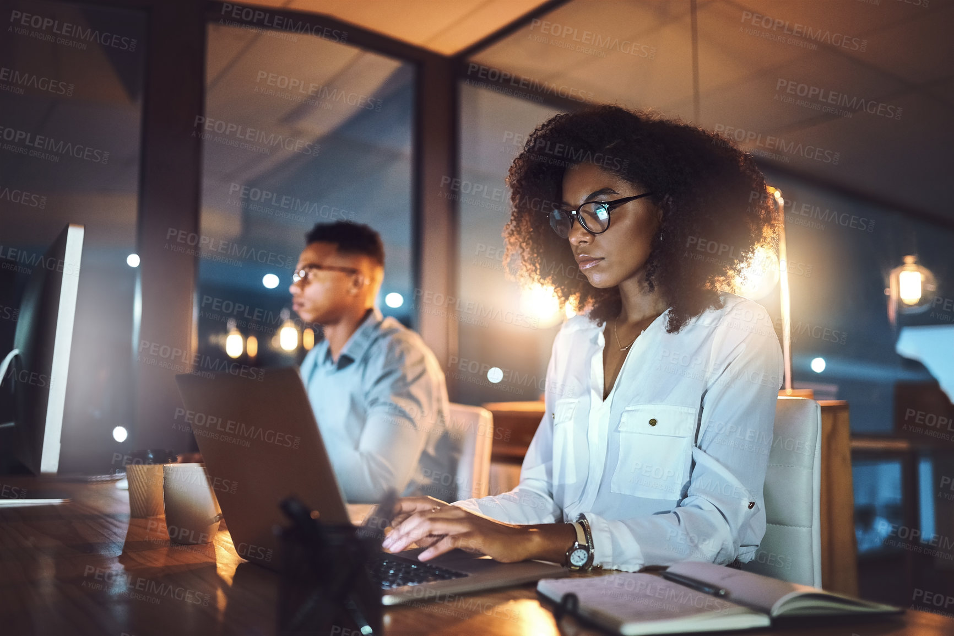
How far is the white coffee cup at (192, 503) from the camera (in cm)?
127.7
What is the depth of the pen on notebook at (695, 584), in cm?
87.3
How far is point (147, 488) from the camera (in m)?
1.547
